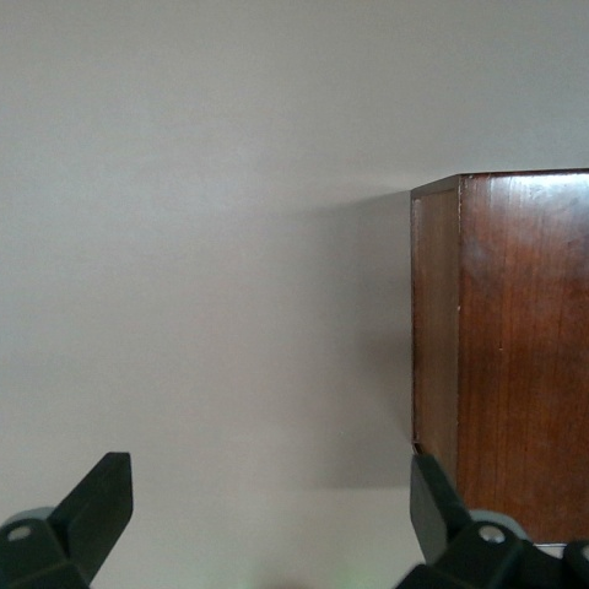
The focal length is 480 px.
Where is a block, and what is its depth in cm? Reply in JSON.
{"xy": [551, 275], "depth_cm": 40.2}
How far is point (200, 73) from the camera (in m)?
0.59
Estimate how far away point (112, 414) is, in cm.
66.1
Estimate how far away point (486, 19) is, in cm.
56.7
